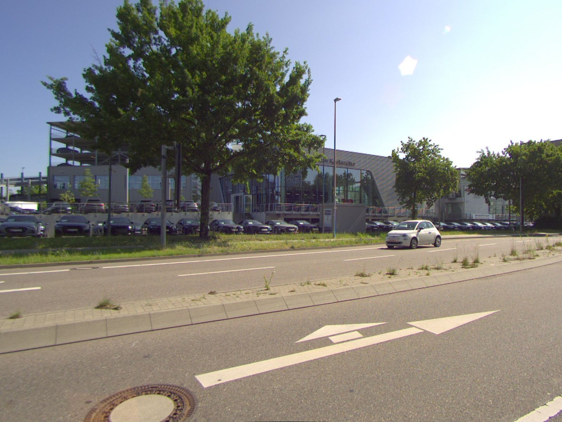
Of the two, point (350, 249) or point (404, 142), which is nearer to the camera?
point (350, 249)

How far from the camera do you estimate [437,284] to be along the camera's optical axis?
713 cm

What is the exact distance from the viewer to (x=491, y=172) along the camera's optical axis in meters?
40.7

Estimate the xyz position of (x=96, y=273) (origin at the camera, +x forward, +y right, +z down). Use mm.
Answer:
(8861, -4675, 1527)

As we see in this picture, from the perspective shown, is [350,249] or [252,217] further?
[252,217]

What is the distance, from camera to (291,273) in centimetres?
874

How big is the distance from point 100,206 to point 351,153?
35.1 meters

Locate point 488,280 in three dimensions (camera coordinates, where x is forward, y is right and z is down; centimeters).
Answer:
(767, 467, 151)

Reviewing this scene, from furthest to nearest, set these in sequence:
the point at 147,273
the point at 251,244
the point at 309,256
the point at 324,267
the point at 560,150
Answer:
the point at 560,150, the point at 251,244, the point at 309,256, the point at 324,267, the point at 147,273

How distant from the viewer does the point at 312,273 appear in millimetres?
8638

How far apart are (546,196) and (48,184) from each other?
94.2 meters

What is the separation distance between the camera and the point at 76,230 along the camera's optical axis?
20532 mm

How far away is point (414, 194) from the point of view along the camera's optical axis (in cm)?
3602

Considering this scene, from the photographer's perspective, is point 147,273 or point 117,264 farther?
point 117,264

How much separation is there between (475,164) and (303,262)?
135ft

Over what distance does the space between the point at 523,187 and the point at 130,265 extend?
44.3 m

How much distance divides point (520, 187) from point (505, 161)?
3633mm

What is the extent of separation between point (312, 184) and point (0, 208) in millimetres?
55538

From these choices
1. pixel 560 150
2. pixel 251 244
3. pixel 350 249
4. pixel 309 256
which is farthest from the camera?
pixel 560 150

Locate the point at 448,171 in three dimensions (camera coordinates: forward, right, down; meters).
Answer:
(30.27, 14.80, -3.37)

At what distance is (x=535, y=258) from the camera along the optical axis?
10860 mm

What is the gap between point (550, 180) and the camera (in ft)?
125

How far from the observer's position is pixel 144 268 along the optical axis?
1019 centimetres
